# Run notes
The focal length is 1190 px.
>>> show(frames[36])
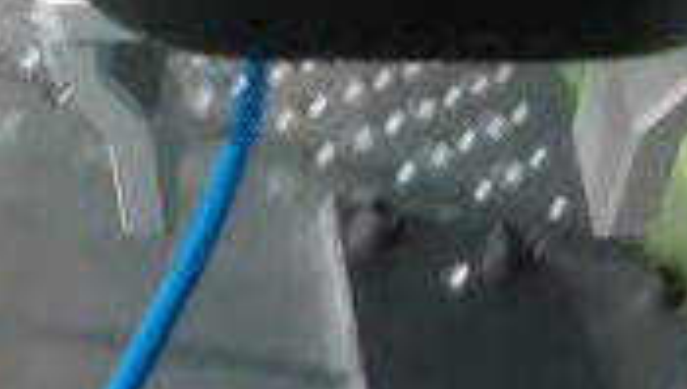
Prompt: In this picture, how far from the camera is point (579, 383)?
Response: 23.8 centimetres

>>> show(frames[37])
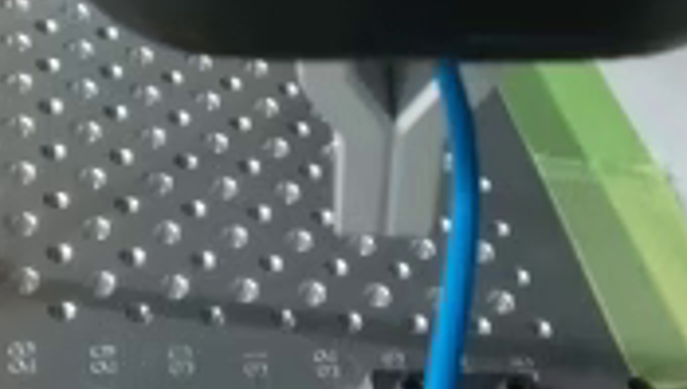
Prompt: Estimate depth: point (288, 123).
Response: 38.8 centimetres

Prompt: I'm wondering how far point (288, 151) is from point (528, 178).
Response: 8.4 centimetres

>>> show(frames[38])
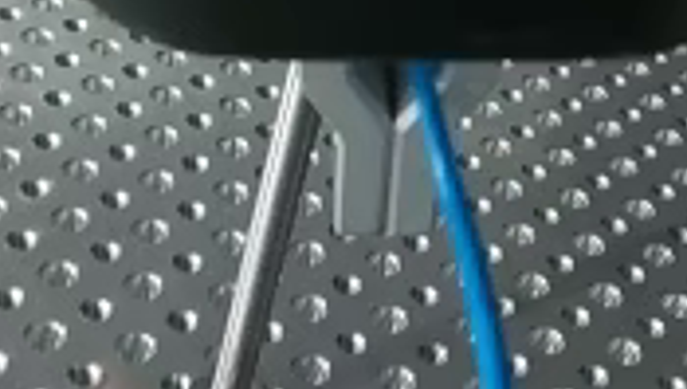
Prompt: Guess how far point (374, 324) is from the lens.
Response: 28.9 centimetres

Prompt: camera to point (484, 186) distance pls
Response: 34.3 centimetres

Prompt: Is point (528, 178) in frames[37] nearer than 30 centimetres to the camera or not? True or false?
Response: false

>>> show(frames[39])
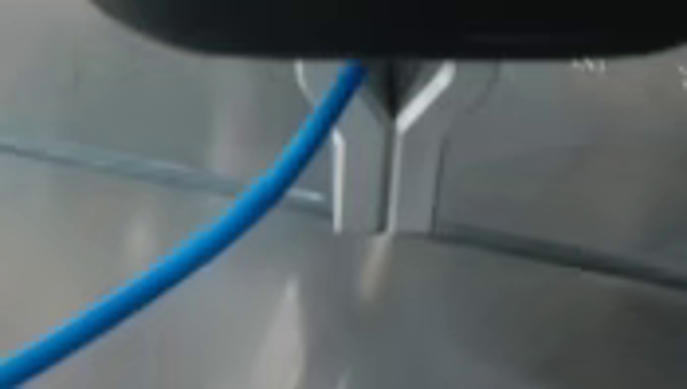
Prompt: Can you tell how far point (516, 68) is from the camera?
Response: 20.6 centimetres

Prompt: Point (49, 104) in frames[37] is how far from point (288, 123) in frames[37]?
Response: 7.7 centimetres

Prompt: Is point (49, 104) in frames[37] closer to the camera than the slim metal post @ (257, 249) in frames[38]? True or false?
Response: false

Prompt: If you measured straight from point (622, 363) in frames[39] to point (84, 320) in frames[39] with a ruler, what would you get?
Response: 6.9 centimetres

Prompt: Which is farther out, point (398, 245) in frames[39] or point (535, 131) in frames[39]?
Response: point (535, 131) in frames[39]

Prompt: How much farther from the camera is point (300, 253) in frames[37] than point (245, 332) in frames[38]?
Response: 11.5 centimetres

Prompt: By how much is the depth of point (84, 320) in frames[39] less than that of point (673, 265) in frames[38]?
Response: 19.3 centimetres

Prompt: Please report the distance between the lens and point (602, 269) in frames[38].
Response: 32.5 centimetres

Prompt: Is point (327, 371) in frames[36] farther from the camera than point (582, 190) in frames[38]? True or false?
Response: false

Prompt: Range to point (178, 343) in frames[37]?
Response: 30.9 centimetres

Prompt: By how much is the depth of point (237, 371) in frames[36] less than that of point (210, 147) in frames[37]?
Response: 16.0 centimetres

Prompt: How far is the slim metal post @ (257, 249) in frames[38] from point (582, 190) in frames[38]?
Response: 15.9 centimetres

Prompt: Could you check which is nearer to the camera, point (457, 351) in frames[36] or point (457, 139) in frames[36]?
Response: point (457, 351) in frames[36]

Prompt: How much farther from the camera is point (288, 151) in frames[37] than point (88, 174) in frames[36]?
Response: 14.0 centimetres

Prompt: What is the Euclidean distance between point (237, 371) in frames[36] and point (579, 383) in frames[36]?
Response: 7.1 centimetres

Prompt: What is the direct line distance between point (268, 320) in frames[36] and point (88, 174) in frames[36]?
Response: 4.9 centimetres

